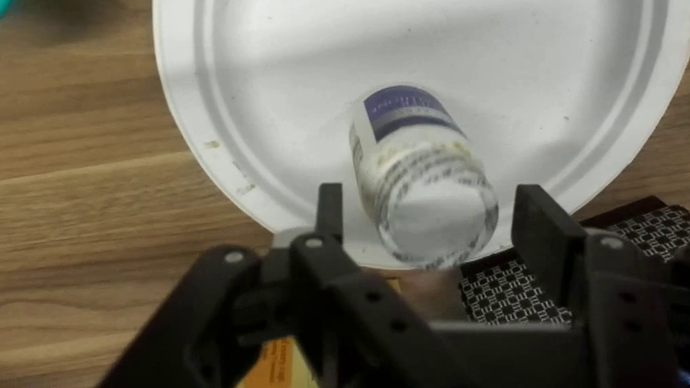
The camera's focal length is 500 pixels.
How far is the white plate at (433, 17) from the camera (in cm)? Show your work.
Real span ≈ 21.7 cm
Edges: (161, 81), (680, 81)
Span in the image = 680 - 161 = 519 px
Distance from the camera = focal length × real span / span in the image = 500 × 21.7 / 519 = 20.9 cm
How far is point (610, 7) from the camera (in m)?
0.208
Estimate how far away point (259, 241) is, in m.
0.266
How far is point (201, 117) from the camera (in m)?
0.214
